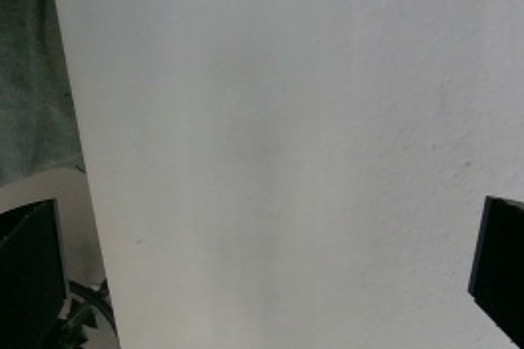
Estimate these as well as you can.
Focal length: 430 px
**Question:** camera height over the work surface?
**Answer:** The camera is at 19.4 centimeters.

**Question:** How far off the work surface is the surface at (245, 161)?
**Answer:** It's 0.0 centimeters up.

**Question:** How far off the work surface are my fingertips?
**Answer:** The tips are 8.8 centimeters up.

